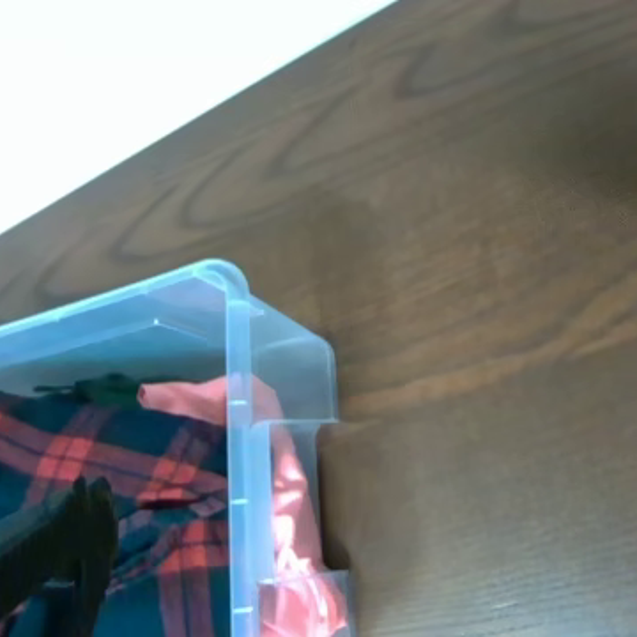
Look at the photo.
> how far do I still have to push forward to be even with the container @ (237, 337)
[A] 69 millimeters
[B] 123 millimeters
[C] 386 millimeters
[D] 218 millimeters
D
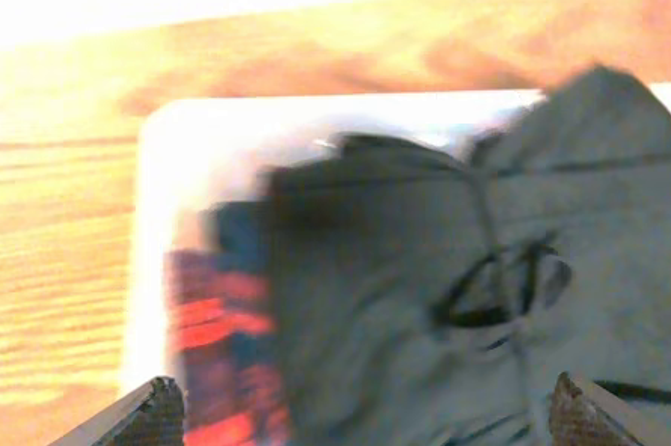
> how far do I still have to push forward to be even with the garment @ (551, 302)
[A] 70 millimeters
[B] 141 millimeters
B
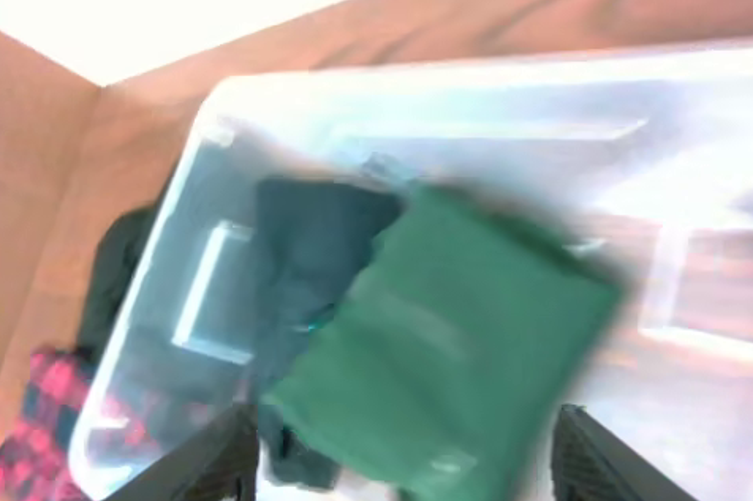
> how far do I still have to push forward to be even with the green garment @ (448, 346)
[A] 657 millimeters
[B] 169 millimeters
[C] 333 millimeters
B
